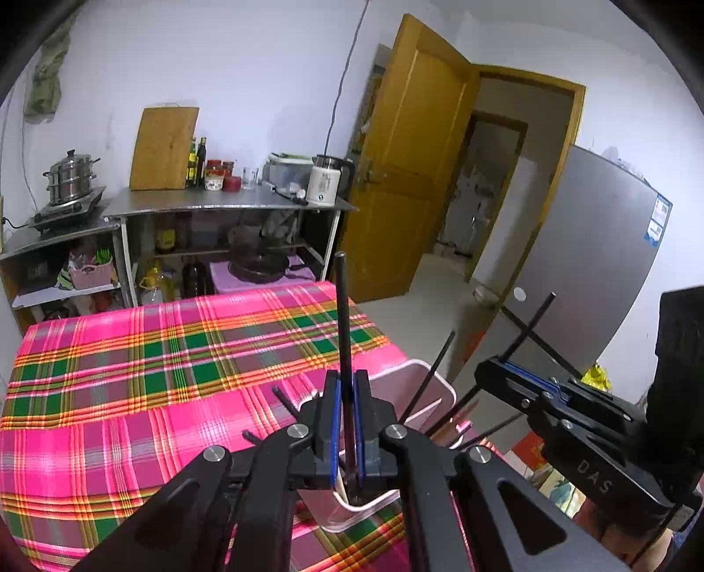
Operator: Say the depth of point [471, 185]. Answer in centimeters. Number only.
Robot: 323.5
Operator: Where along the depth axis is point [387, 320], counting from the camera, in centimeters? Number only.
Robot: 187.1
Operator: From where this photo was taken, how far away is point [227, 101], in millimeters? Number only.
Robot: 995
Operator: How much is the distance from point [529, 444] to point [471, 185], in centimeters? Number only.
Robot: 337.3
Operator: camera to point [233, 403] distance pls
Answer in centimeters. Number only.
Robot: 32.4
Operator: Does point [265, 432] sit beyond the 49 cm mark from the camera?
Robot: No.
